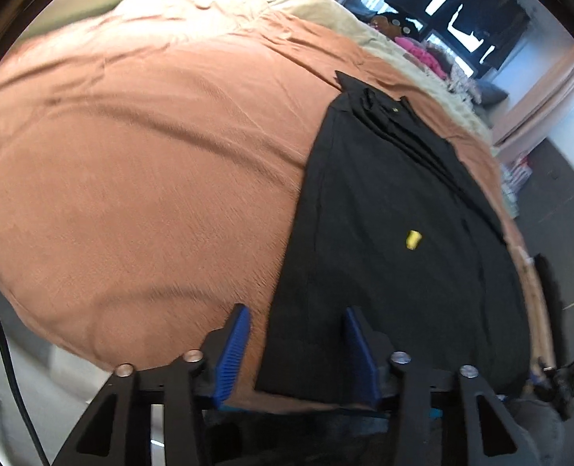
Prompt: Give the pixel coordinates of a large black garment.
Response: (391, 225)

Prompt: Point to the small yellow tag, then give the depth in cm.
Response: (412, 239), 19 centimeters

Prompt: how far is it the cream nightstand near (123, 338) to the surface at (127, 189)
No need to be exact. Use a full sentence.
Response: This photo doesn't show any cream nightstand.

